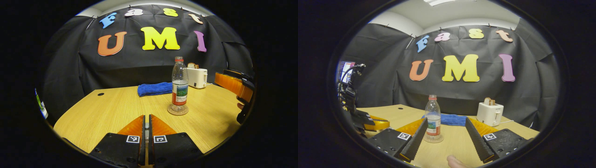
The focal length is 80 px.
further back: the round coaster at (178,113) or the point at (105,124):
the round coaster at (178,113)
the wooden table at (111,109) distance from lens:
28 cm
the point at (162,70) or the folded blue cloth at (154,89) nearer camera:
the folded blue cloth at (154,89)
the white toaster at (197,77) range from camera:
42 cm
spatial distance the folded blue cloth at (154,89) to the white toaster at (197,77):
31 cm
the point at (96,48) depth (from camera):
52 cm
